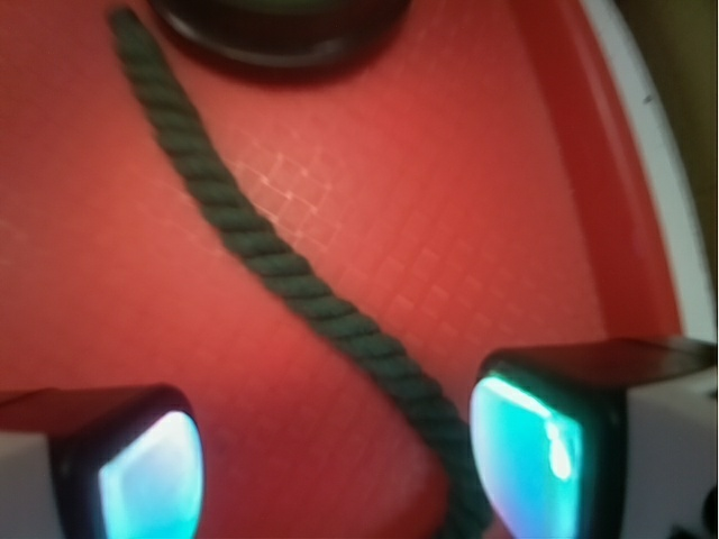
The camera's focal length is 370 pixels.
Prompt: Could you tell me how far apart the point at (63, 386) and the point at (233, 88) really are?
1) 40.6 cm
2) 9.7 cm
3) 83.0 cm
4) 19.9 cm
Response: 2

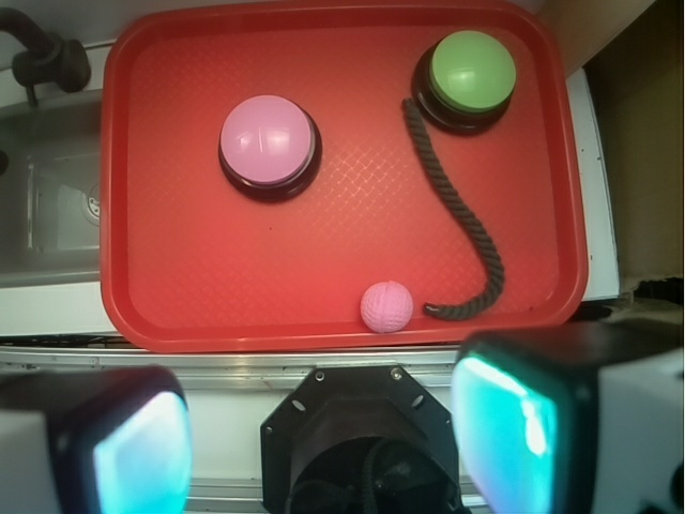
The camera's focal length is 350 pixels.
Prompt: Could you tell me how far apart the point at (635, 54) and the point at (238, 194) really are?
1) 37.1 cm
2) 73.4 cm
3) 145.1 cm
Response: 1

